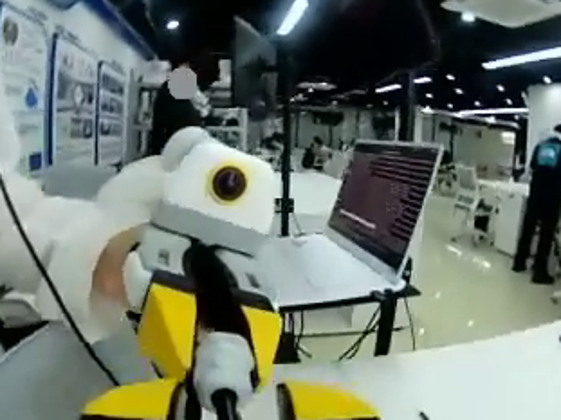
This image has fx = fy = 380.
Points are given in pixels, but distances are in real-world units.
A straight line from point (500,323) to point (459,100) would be thirteen feet long.
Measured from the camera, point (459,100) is seventeen feet away.
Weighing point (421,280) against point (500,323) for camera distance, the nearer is point (500,323).
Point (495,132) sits seventeen feet from the camera.
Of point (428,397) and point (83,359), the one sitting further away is point (428,397).
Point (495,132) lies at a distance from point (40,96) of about nineteen feet.
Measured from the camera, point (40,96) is seven feet away.
